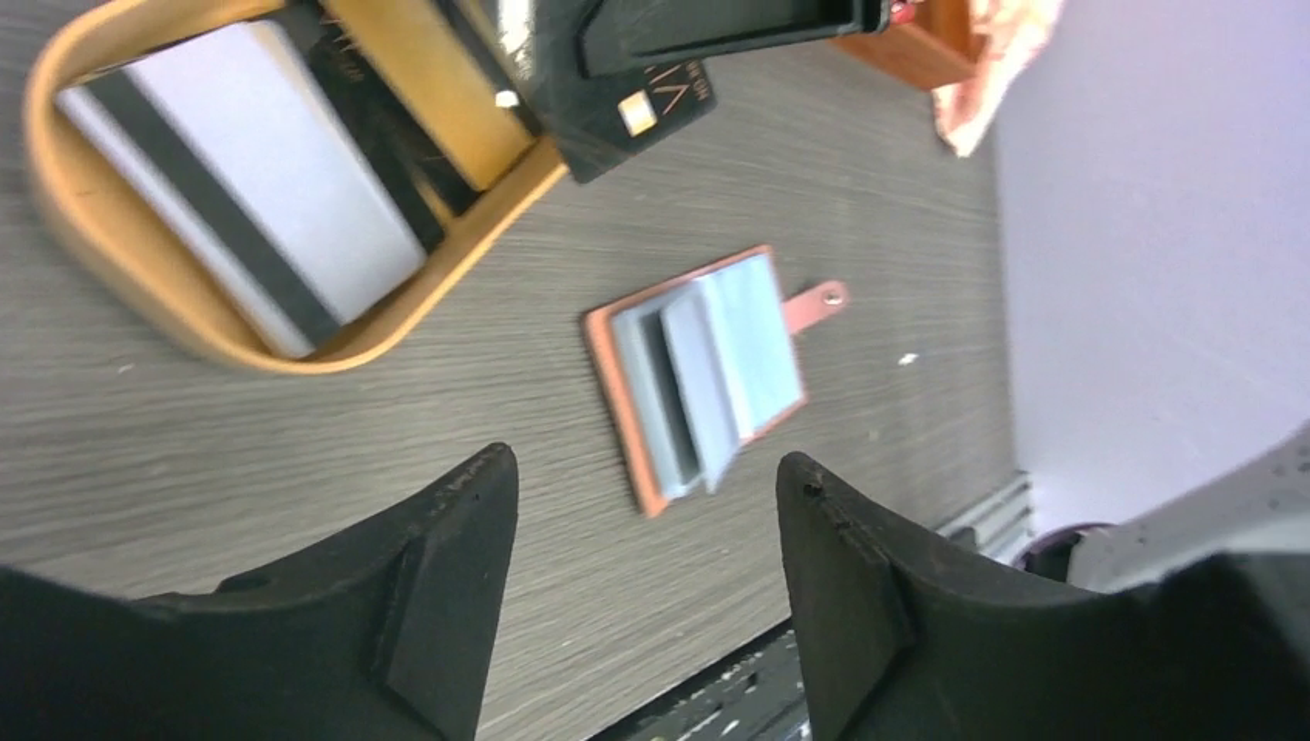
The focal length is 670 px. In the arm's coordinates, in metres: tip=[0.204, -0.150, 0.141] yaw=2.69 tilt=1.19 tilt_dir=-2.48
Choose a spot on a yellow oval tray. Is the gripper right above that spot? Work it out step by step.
Yellow oval tray: at (102, 219)
Going straight down, the gripper lands at: (381, 453)
Gap right in the picture ≈ -0.085 m
Gap up in the picture ≈ 0.060 m
Picture right, in the arm's axes = (cos(yaw), sin(yaw)) = (cos(2.69), sin(2.69)) = (-0.900, 0.436)
Picture up, in the arm's axes = (-sin(yaw), cos(yaw)) = (-0.436, -0.900)
Move = gap right × picture right + gap up × picture up = -0.085 × (-0.900, 0.436) + 0.060 × (-0.436, -0.900) = (0.050, -0.091) m
Target = tip + move = (0.204, -0.150) + (0.050, -0.091) = (0.254, -0.241) m
Length of the move = √(0.050² + (-0.091)²) = 0.104 m
Lined up (within 0.02 m)? 0.104 ≥ 0.02, so no
